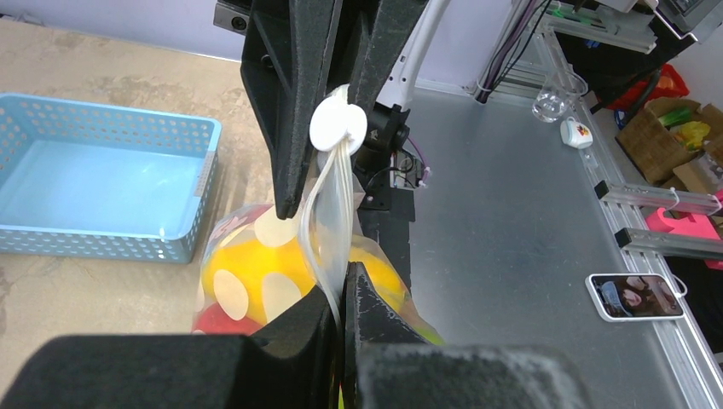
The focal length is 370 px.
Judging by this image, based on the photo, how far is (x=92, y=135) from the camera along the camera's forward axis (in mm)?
550

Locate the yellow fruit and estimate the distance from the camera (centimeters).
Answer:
(257, 273), 16.0 centimeters

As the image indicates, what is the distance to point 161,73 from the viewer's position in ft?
2.301

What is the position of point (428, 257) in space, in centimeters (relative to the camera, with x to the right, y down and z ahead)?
(9.5, 7.7, 56.8)

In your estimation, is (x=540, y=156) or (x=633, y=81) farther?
(x=633, y=81)

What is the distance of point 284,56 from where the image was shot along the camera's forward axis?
0.128m

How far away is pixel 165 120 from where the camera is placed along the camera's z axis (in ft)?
1.756

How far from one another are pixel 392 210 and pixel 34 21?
84.4 centimetres

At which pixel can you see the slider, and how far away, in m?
[338, 128], 0.106 m

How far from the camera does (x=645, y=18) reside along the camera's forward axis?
1.181 m

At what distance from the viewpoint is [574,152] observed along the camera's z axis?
79.6 cm

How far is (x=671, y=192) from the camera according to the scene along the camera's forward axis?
73.4 centimetres

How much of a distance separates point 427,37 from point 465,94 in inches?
15.67

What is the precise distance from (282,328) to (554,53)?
3.896 ft

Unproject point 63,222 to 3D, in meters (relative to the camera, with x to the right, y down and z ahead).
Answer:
(-0.411, 0.020, 0.490)

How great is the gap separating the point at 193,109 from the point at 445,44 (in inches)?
20.63

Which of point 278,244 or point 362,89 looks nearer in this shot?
point 362,89

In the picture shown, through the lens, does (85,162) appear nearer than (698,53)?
Yes

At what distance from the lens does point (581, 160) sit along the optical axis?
0.785m
